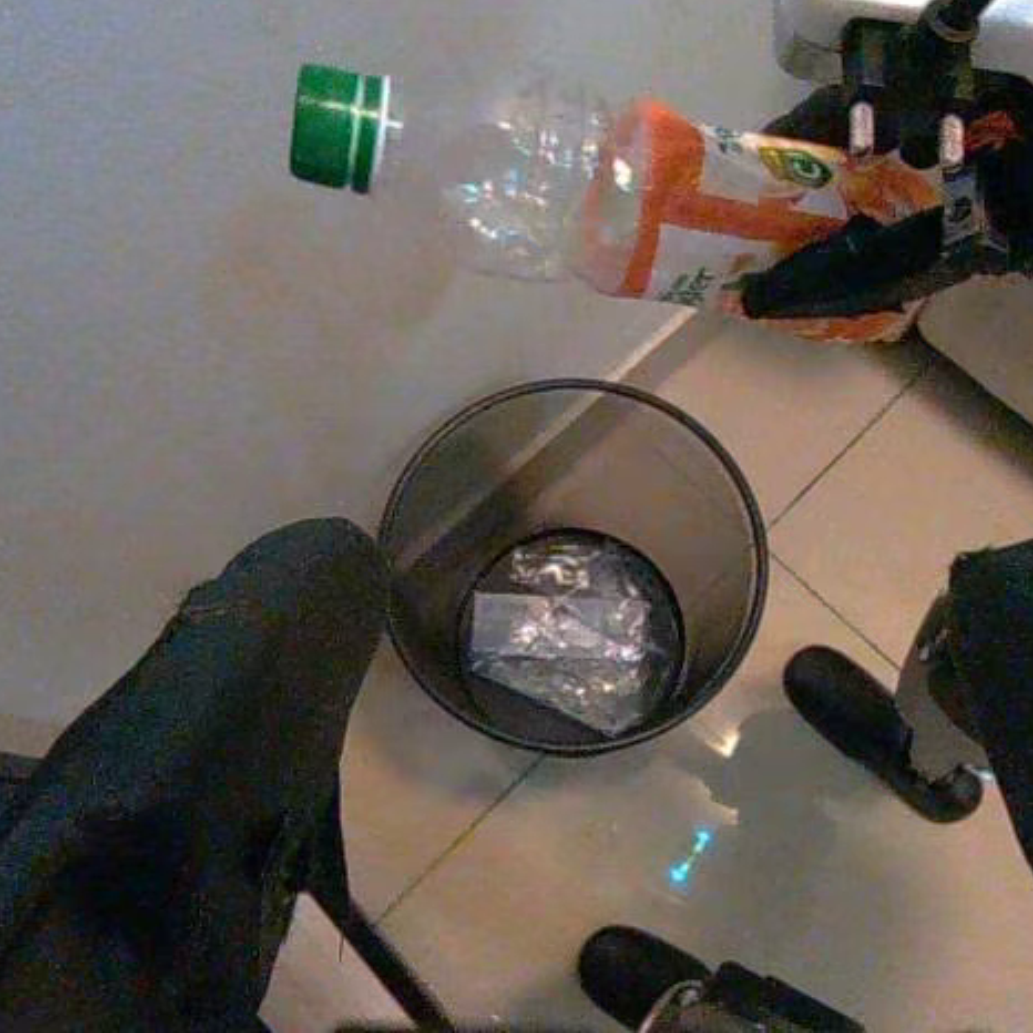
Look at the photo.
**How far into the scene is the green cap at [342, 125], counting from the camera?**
8.5 in

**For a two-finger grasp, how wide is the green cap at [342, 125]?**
0.8 in

